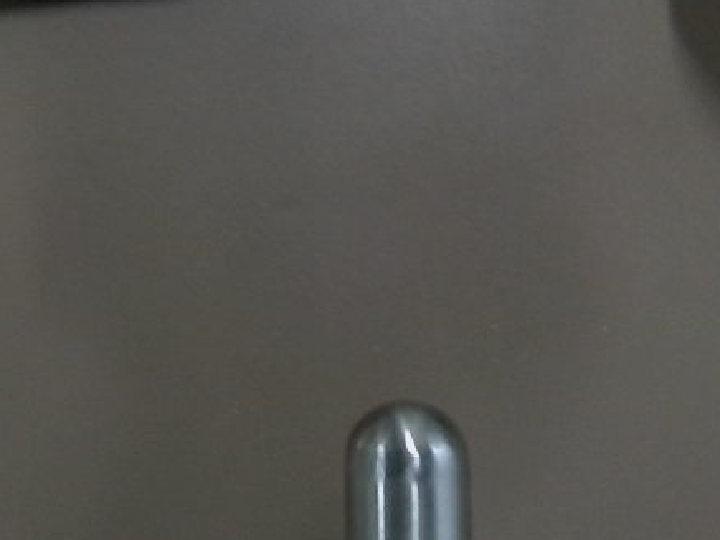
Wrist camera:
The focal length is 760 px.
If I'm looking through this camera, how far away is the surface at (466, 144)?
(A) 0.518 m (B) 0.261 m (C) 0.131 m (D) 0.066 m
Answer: B
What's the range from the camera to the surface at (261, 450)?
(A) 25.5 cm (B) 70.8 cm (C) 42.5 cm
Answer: A
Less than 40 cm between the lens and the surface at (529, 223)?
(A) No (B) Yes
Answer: B
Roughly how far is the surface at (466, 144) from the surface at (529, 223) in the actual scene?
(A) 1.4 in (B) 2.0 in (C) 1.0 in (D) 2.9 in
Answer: A
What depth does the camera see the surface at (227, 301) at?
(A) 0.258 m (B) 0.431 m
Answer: A
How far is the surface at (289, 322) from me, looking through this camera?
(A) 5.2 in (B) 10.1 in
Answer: B
